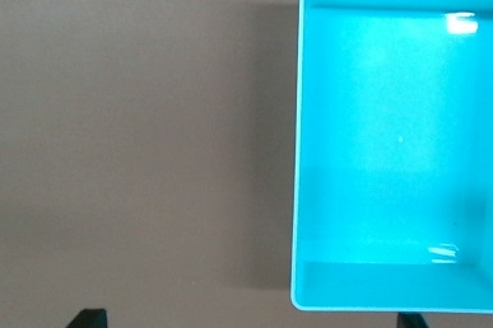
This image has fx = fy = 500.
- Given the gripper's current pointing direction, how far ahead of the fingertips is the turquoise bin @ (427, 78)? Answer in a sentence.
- The forward distance from the fingertips along the gripper's axis to the turquoise bin is 39.1 centimetres.
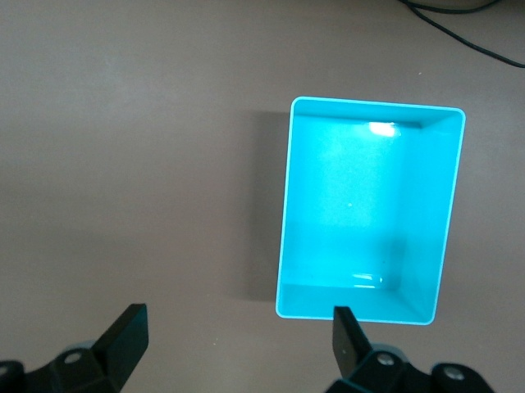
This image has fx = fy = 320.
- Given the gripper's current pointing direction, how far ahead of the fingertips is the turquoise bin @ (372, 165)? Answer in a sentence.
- The forward distance from the fingertips along the gripper's axis to the turquoise bin is 37.2 centimetres.
